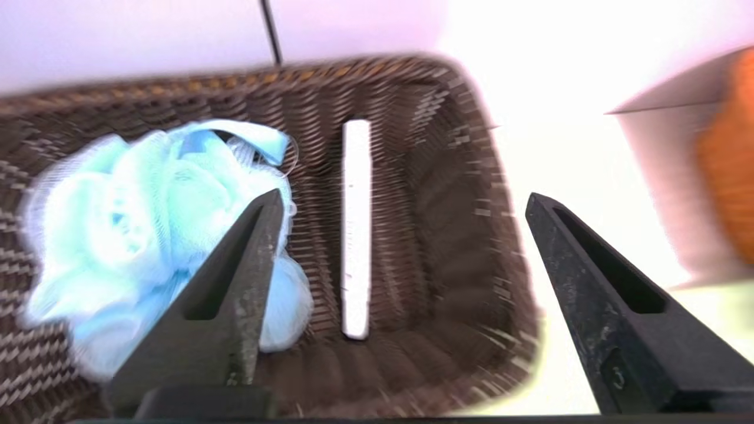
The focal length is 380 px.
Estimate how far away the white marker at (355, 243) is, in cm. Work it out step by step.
Actual size ≈ 14.9 cm
Edge pixels: (355, 338), (357, 119)
Apparent size = √((357 - 355)² + (338 - 119)²) = 219 px
Distance from the camera = focal length · actual size / apparent size = 380 · 14.9 / 219 = 25.9 cm
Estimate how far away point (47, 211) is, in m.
0.171
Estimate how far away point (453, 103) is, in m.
0.234
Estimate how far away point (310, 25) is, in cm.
19.9
